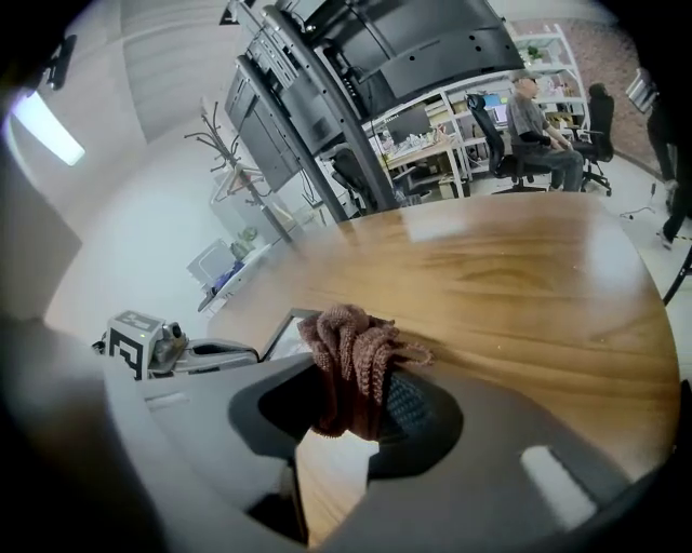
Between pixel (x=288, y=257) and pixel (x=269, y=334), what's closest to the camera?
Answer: pixel (x=269, y=334)
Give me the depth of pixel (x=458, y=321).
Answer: 127 millimeters
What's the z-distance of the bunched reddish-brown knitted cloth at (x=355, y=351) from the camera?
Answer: 84 millimeters
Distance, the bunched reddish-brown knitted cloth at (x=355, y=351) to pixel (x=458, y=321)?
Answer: 104 millimeters
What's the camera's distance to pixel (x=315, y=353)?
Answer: 86 millimeters
